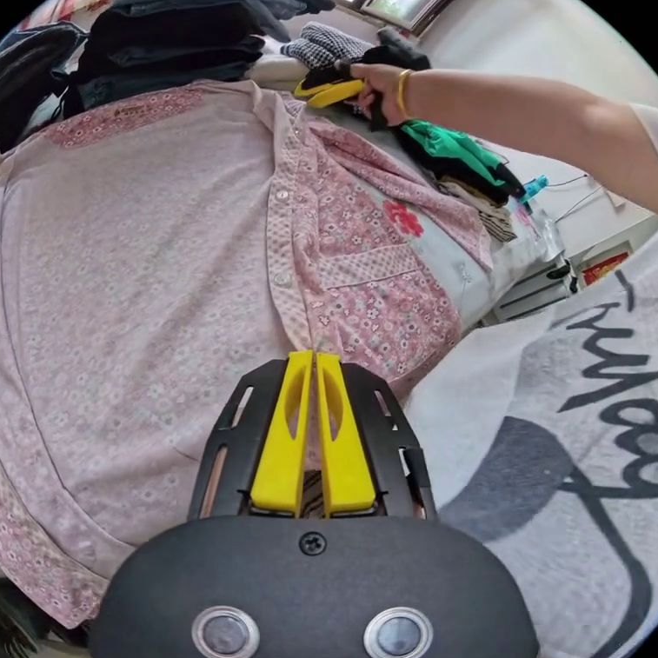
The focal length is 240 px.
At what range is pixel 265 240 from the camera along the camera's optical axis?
241mm

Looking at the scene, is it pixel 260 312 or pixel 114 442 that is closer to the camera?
pixel 114 442

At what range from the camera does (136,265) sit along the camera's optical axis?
180mm

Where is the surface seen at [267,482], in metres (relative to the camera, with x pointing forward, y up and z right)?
(0.060, -0.044, -0.018)

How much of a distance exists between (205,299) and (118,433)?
0.435 feet

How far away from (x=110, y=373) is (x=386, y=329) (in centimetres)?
26.4

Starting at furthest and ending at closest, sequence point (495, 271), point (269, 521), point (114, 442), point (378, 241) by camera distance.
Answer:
point (495, 271), point (378, 241), point (114, 442), point (269, 521)

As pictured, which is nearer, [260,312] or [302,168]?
[260,312]

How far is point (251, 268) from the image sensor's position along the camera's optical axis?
225 millimetres

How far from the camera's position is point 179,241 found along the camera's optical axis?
205mm

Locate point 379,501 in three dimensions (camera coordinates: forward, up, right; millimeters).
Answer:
(58, -49, 15)

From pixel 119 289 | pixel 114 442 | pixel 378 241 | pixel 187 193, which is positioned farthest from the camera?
pixel 378 241

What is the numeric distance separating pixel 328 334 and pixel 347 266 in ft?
0.292

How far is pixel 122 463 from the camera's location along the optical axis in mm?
123

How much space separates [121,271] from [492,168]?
2.354 ft

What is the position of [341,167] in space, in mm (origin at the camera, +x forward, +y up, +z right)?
(322, 241, 20)

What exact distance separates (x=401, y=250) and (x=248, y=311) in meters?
0.218

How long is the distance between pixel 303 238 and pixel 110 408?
0.244 m

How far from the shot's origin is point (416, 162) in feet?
1.604

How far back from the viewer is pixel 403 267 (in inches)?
12.03

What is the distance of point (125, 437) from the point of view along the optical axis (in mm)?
131

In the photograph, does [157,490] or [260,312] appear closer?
[157,490]

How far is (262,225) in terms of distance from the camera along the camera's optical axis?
246mm
